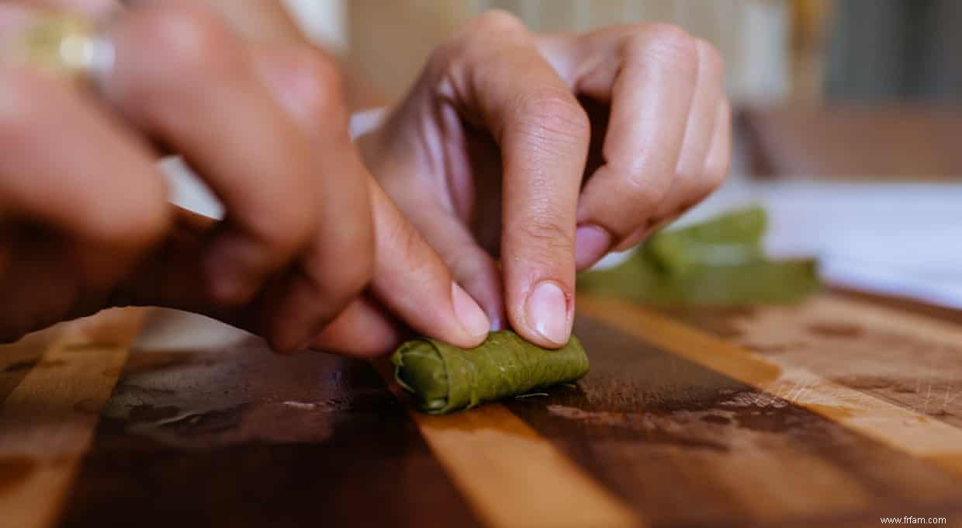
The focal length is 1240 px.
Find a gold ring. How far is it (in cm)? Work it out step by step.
Pixel: (64, 47)
Opposite edges: (17, 38), (112, 57)
Size in pixels = sqrt((112 - 17)^2 + (57 - 38)^2) = 97 px
True size: about 1.7 cm
Distance = focal length * true size / size in pixels = 1240 * 1.7 / 97 = 21.7 cm
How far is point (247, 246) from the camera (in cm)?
23.8
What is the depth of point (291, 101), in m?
0.236
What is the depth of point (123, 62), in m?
0.216
